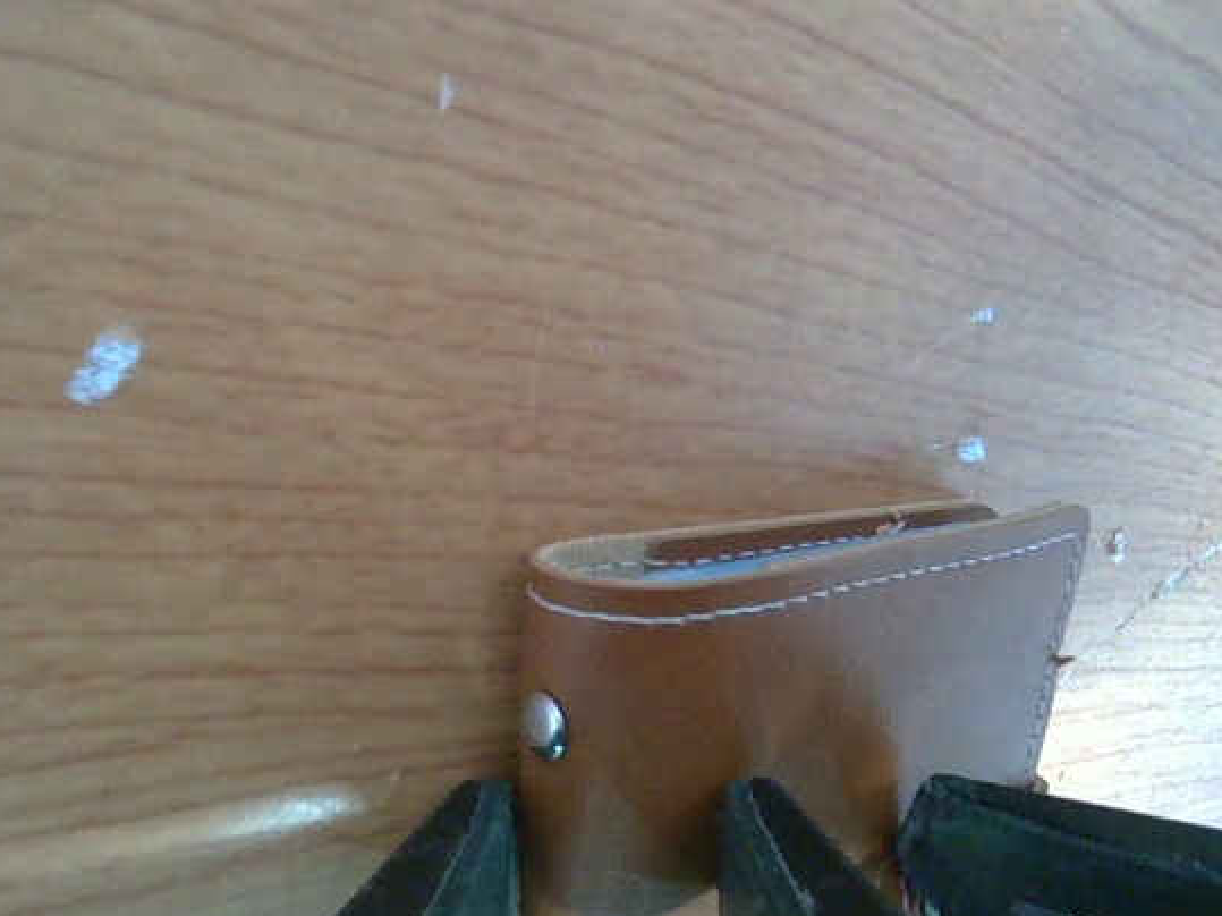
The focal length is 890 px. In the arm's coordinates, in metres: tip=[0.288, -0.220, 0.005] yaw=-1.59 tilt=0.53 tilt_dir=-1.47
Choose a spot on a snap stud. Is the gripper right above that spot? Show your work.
Snap stud: pixel (542, 724)
Where the gripper would land: (613, 835)
Offset right in the image ≈ -0.008 m
Offset up in the image ≈ 0.018 m
Image right, in the arm's axes = (cos(yaw), sin(yaw)) = (cos(-1.59), sin(-1.59)) = (-0.019, -1.000)
Image up, in the arm's axes = (-sin(yaw), cos(yaw)) = (1.000, -0.019)
Move = offset right × image right + offset up × image up = -0.008 × (-0.019, -1.000) + 0.018 × (1.000, -0.019) = (0.018, 0.008) m
New position = tip + move = (0.288, -0.220) + (0.018, 0.008) = (0.306, -0.212) m
Distance to move = √(0.018² + 0.008²) = 0.01970 m
Lined up (within 0.02 m)? 0.01970 < 0.02, so yes
